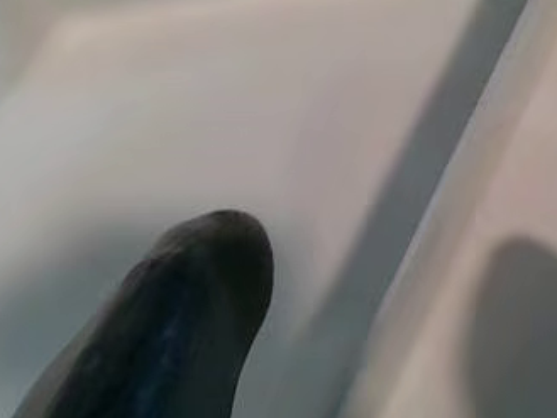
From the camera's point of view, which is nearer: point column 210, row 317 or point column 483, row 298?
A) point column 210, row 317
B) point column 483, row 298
A) point column 210, row 317
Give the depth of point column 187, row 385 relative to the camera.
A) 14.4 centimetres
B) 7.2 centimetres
B) 7.2 centimetres
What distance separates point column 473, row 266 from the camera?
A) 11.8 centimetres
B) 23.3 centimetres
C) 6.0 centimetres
A) 11.8 centimetres
